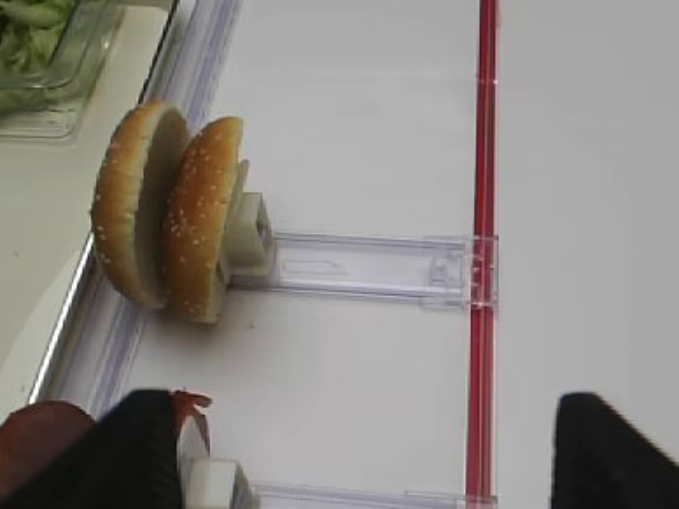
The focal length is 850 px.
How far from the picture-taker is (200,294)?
354 millimetres

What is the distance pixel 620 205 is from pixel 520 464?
150 millimetres

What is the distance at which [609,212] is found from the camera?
0.43m

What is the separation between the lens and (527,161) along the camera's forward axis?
0.45 metres

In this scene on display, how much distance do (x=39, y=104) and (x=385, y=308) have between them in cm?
21.5

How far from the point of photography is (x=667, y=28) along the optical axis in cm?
50.6

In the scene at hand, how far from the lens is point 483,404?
0.37m

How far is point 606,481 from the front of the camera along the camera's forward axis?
0.10 meters

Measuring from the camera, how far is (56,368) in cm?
39.0

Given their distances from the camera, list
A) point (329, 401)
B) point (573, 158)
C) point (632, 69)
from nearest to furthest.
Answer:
point (329, 401) < point (573, 158) < point (632, 69)

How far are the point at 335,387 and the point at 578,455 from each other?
10.98 inches

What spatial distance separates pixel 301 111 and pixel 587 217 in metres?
0.17

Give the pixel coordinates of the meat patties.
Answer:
(49, 450)

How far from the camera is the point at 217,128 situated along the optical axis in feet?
1.20

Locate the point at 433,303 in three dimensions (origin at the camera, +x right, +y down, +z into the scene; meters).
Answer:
(0.044, 0.023, 0.402)

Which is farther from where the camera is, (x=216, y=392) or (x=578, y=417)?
(x=216, y=392)

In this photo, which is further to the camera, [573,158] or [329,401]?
[573,158]

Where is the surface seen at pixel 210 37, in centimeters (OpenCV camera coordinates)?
(-7.9, -13.3, 52.2)
